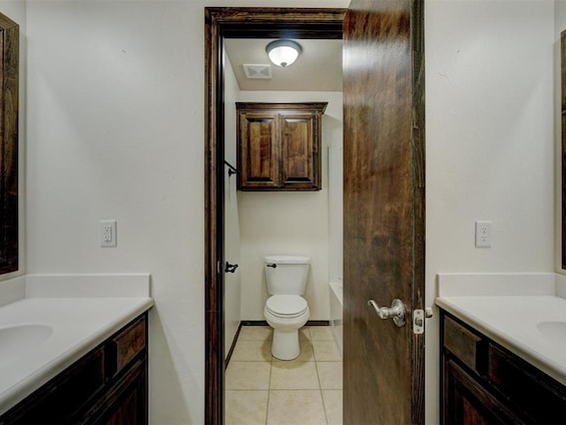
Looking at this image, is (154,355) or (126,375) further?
(154,355)

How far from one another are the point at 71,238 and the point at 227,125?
3.95 ft

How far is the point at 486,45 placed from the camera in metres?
1.16

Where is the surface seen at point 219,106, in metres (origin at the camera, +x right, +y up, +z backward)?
(-0.29, 0.49, -1.25)

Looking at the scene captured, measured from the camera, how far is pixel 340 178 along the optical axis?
2.55 metres

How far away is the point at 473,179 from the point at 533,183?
0.27 meters

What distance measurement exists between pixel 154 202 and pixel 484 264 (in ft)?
4.88

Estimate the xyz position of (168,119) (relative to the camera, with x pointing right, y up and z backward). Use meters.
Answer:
(-0.51, 0.42, -1.22)

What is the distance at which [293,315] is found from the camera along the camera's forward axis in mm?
2079

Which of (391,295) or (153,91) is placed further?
(153,91)

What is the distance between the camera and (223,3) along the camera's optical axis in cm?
122

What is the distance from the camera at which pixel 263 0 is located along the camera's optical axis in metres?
1.23

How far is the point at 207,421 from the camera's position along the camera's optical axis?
1215 millimetres

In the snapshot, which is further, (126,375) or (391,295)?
(126,375)

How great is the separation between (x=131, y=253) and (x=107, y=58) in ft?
2.87

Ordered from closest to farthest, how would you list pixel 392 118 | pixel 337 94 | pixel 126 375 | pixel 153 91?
pixel 392 118
pixel 126 375
pixel 153 91
pixel 337 94

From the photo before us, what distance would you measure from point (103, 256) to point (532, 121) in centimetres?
198

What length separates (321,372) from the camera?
2.00 metres

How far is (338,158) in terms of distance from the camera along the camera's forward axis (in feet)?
8.65

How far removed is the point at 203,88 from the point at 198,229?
63 cm

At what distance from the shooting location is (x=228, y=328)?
2.13 metres

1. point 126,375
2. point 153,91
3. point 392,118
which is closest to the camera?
point 392,118

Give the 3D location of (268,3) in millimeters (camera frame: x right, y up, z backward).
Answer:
(-63, 949, -1228)
